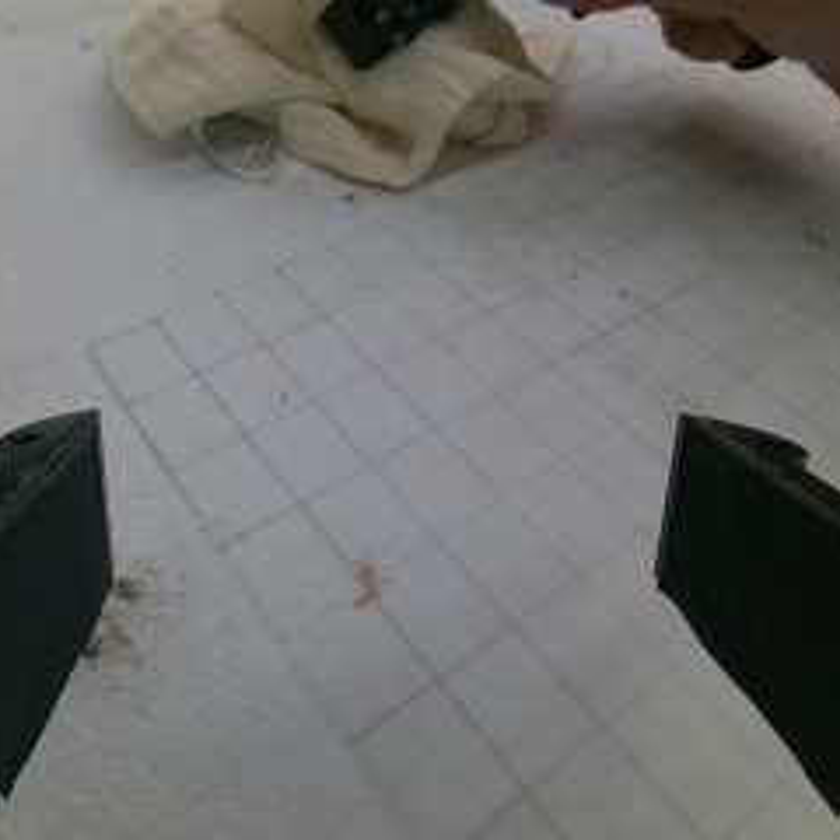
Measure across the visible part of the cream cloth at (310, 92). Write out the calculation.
Real size ~ 14.4 cm
Endpoints: (120, 92), (551, 92)
Size in the image = 551 - 120 = 431 px
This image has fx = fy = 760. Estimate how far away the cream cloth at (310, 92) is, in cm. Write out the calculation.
Depth = focal length * real size / size in the image = 760 * 14.4 / 431 = 25.4 cm
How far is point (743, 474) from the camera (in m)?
0.085
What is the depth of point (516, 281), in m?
0.220
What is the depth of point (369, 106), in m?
0.243
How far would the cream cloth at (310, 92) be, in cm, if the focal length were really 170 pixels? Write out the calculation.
Depth = focal length * real size / size in the image = 170 * 14.4 / 431 = 5.7 cm
